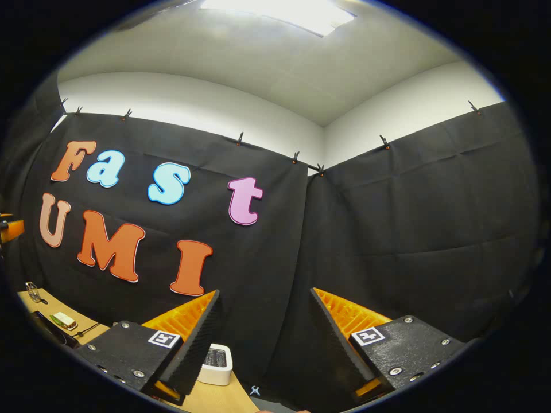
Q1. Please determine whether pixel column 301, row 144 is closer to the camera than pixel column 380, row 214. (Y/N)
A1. N

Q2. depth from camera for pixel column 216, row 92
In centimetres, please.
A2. 164.7

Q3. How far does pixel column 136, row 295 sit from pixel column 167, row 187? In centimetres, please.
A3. 58.0

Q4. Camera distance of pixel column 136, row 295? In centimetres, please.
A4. 51.0

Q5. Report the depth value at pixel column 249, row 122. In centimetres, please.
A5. 179.2

